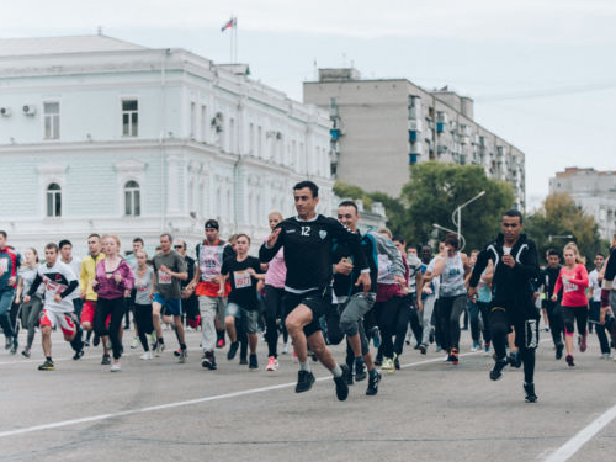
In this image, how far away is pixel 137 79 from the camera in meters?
68.6

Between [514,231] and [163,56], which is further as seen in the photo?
[163,56]

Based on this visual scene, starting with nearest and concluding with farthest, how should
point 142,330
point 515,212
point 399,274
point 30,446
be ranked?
point 30,446 < point 515,212 < point 399,274 < point 142,330

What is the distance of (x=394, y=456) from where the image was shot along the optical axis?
8.71 m

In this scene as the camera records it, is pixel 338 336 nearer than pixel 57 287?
Yes

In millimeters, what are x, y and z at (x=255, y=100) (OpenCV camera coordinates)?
(-3069, -7660, 79947)

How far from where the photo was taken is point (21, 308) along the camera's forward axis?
954 inches

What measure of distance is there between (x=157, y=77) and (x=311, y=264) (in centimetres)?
5675

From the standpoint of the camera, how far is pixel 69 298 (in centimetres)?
1898

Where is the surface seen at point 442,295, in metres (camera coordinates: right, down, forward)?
(2.13, 1.01, 21.37)

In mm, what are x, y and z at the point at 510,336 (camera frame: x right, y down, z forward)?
(3375, 1764, 22553)

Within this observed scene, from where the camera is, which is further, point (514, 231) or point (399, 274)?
point (399, 274)

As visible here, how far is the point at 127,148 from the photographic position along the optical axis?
226ft

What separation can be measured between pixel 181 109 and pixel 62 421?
58.0 metres

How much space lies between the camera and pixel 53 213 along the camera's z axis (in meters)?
69.7

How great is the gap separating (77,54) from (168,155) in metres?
7.07

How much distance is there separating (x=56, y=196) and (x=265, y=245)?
58499 mm

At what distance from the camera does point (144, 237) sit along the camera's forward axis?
68375 millimetres

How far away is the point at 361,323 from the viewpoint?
14.3 m

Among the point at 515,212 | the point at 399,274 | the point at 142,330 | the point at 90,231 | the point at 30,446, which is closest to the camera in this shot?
the point at 30,446

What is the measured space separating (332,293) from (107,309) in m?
5.84

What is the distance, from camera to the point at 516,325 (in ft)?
43.4

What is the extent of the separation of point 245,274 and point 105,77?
51.7 m
